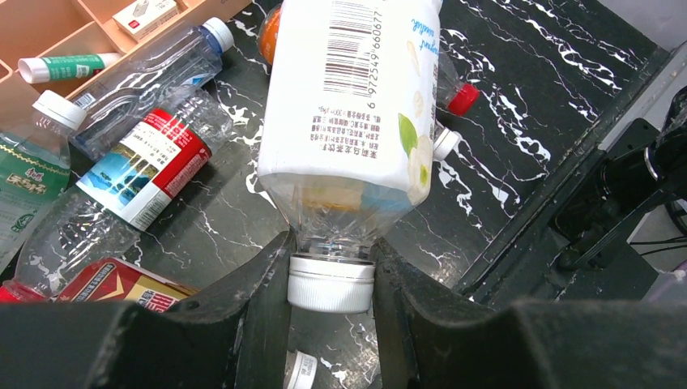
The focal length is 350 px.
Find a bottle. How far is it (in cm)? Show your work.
Position in the image: (110, 206)
Edges: (83, 176), (139, 232)
Size in pixels = sqrt((139 - 83)^2 + (232 - 176)^2) = 79 px
True size ≈ 5.9 cm
Distance from the camera = focal length * true size / size in pixels = 350 * 5.9 / 79 = 26.1 cm
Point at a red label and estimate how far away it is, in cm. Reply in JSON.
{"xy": [182, 168], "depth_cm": 29.4}
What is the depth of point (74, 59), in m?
0.306
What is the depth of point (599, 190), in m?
0.379
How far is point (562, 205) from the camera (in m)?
0.372
